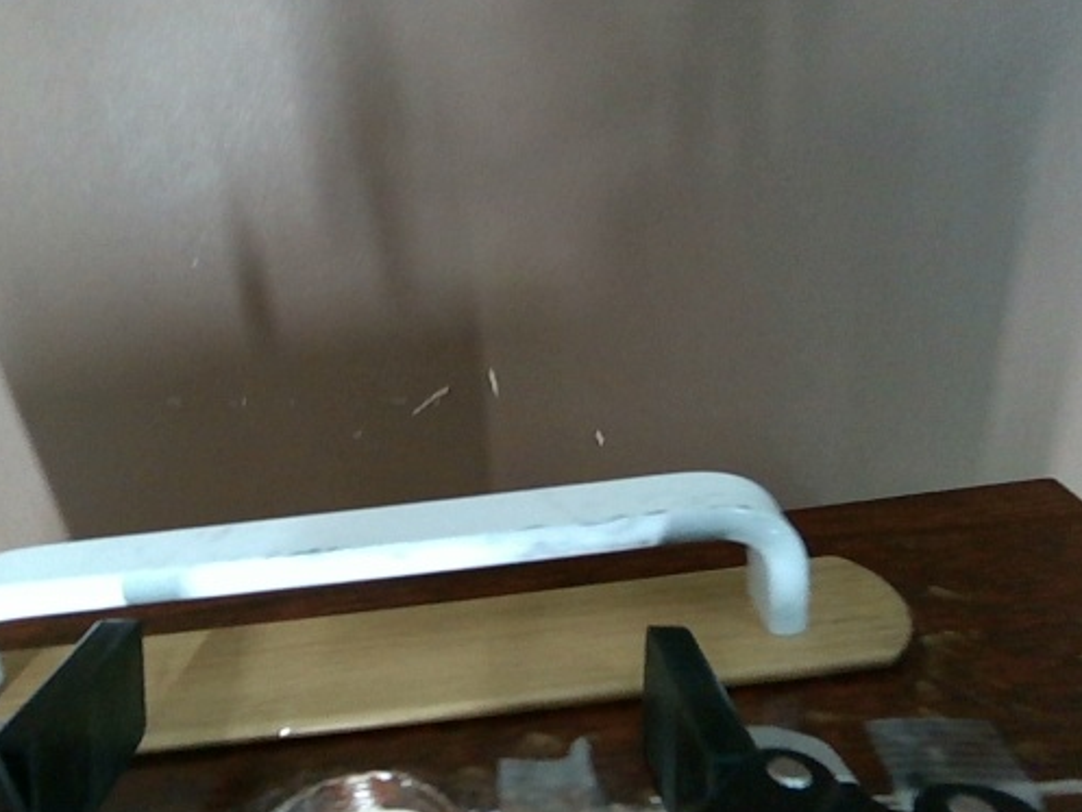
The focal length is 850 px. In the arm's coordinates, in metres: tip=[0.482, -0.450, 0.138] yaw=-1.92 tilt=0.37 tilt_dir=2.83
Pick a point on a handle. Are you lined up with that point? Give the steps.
Handle: pixel (377, 547)
Spot straight below the gripper: (408, 321)
Error right in the picture ≈ -0.003 m
Error up in the picture ≈ 0.017 m (as if seen from straight overhead; perspective puts the point's pixel below the landing spot)
Picture right, in the arm's axes = (cos(yaw), sin(yaw)) = (cos(-1.92), sin(-1.92)) = (-0.342, -0.940)
Picture up, in the arm's axes = (-sin(yaw), cos(yaw)) = (0.940, -0.342)
Move = error right × picture right + error up × picture up = -0.003 × (-0.342, -0.940) + 0.017 × (0.940, -0.342) = (0.017, -0.003) m
Target = tip + move = (0.482, -0.450) + (0.017, -0.003) = (0.499, -0.453) m
Length of the move = √(0.017² + (-0.003)²) = 0.017 m
Lined up (within 0.02 m)? 0.017 < 0.02, so yes
